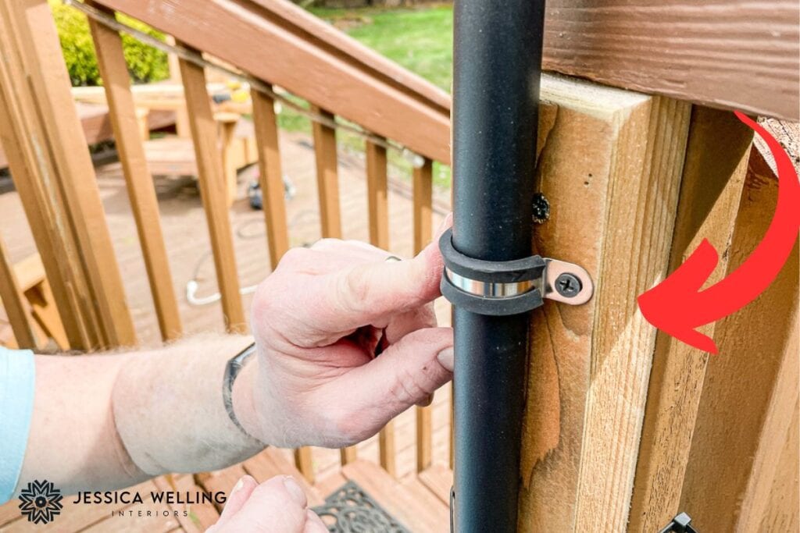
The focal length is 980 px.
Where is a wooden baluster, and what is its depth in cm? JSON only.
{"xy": [326, 201], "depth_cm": 194.7}
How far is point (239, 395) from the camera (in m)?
1.494
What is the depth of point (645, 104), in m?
0.970
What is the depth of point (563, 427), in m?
1.055
